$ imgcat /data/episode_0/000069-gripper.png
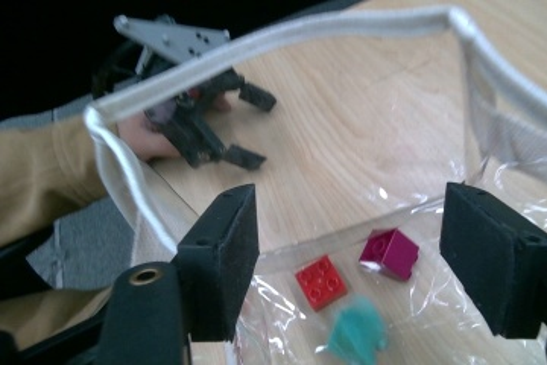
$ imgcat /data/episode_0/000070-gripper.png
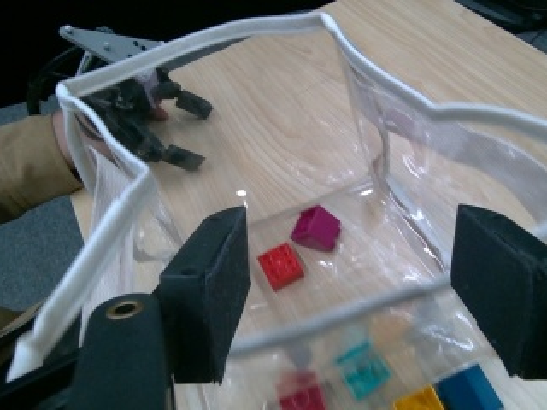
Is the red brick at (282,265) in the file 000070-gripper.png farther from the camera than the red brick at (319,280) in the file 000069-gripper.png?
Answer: Yep
